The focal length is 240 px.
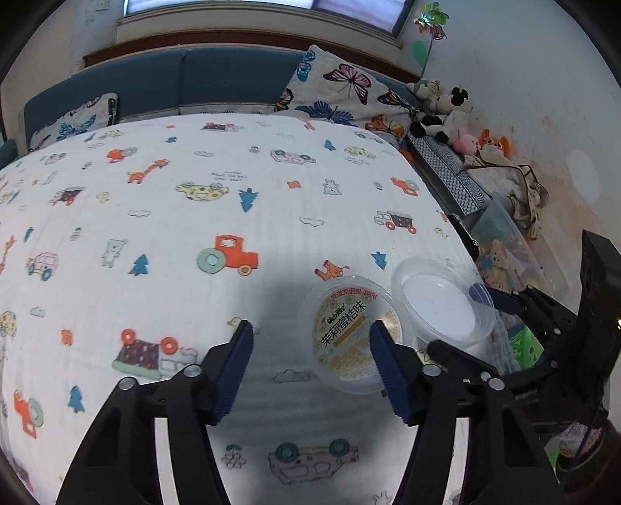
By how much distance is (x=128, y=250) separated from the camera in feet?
0.470

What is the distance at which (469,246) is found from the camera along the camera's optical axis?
68.7 cm

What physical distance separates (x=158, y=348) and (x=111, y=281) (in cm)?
6.3

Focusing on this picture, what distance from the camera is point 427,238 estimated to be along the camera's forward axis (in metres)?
0.240

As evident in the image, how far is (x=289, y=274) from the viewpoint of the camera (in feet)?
0.561

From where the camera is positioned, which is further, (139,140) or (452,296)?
(139,140)

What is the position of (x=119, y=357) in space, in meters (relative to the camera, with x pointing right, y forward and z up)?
(-0.117, 0.104, -0.058)

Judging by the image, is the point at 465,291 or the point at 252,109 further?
the point at 252,109

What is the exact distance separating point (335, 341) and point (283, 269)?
0.070m

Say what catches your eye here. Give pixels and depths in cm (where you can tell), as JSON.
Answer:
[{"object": "clear toy bin", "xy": [513, 249]}, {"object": "orange label", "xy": [355, 336], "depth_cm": 12.6}]

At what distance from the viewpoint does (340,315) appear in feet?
0.417

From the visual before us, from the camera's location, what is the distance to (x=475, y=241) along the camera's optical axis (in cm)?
67.0

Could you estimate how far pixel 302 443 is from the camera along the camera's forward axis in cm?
10.9

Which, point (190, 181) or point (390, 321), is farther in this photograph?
point (190, 181)

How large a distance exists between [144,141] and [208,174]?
0.126 metres

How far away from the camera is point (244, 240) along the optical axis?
0.176 metres

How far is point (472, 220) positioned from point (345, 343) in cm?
86.3

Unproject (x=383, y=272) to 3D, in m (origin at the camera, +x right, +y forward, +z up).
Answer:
(0.062, 0.196, -0.007)
